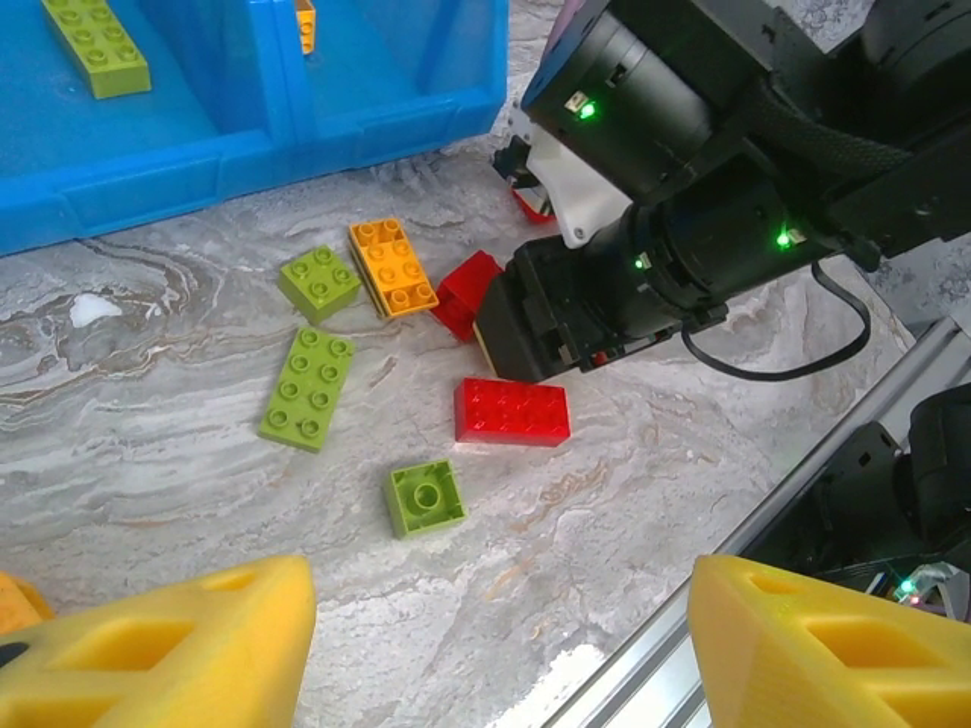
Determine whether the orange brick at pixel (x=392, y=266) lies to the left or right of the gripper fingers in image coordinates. Left
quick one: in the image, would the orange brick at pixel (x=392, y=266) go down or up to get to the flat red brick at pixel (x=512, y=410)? Down
